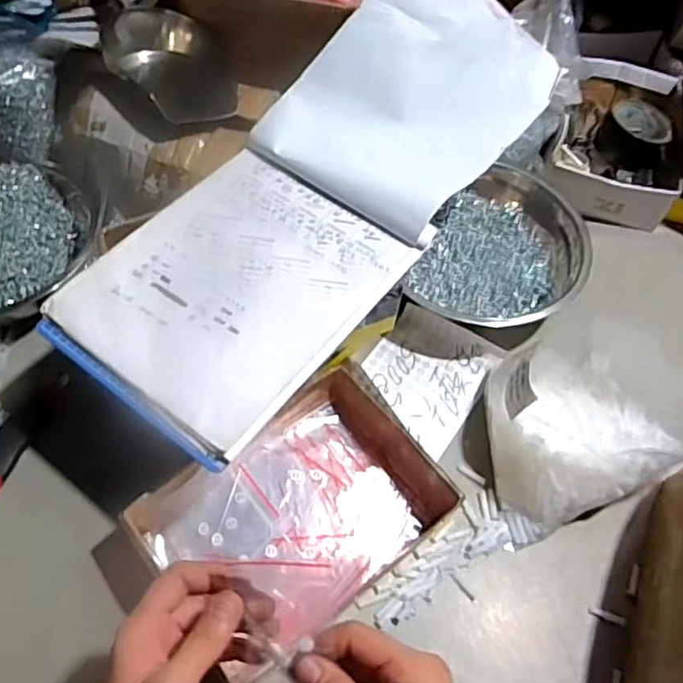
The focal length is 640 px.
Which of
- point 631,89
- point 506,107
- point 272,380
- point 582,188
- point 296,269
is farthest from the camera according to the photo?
point 631,89

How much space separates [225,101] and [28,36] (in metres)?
0.300

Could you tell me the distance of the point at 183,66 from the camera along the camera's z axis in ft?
2.360

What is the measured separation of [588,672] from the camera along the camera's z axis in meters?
0.574

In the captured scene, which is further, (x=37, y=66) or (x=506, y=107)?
(x=37, y=66)

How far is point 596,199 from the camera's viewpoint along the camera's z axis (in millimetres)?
827

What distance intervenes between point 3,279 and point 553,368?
596 mm

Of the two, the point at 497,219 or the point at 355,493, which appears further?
the point at 497,219

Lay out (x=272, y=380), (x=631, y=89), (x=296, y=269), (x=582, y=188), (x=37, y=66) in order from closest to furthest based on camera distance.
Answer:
1. (x=272, y=380)
2. (x=296, y=269)
3. (x=37, y=66)
4. (x=582, y=188)
5. (x=631, y=89)

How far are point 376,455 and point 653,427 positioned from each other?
0.874 feet

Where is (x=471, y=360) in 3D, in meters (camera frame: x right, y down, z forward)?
(0.143, 0.020, 0.723)

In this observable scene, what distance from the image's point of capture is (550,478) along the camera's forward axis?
23.72 inches

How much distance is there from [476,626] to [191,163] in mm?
527

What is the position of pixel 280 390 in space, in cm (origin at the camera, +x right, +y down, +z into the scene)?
(-4.9, 3.9, 51.2)

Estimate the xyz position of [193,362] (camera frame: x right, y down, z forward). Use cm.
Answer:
(-12.2, 1.7, 52.2)

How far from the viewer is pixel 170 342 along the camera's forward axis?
1.739 feet

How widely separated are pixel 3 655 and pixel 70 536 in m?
0.107

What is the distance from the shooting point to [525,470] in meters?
0.609

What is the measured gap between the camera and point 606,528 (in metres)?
0.637

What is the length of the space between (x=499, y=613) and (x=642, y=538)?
16.7 cm

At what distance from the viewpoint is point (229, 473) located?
58.7 cm

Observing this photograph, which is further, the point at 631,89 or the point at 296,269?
the point at 631,89

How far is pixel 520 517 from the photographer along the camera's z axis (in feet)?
2.060
